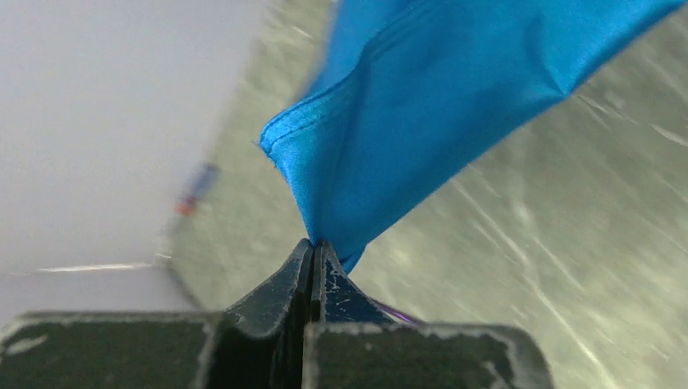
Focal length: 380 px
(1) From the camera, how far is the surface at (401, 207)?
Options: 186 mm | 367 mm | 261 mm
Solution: 186 mm
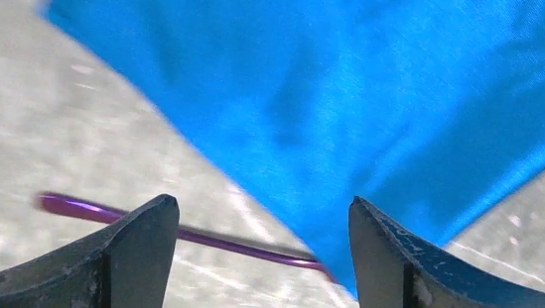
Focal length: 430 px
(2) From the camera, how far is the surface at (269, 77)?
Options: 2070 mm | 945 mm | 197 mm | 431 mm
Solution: 197 mm
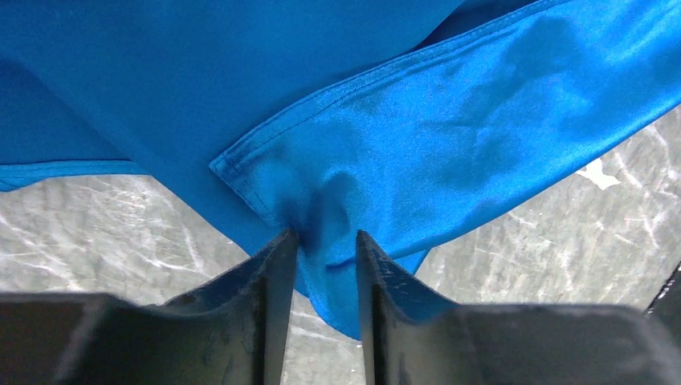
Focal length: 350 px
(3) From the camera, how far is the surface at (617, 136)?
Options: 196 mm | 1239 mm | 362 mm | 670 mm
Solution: 196 mm
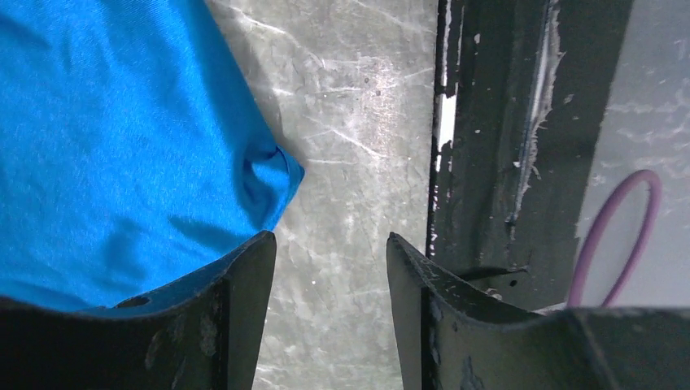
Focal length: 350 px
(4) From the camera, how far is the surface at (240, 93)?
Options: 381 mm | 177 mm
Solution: 177 mm
